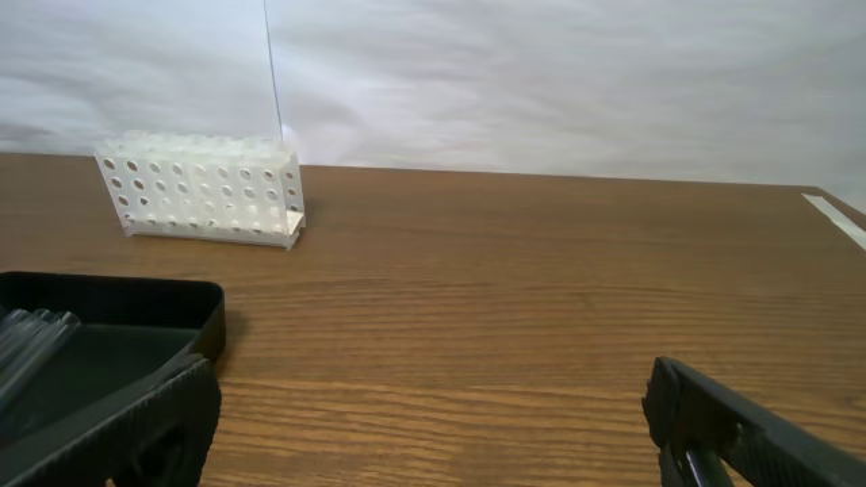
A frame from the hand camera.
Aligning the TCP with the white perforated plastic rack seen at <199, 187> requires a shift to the left.
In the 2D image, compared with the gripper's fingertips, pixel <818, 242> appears higher.
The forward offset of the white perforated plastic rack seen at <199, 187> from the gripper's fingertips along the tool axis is 31.7cm.
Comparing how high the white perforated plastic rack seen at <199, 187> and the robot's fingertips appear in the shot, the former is higher.
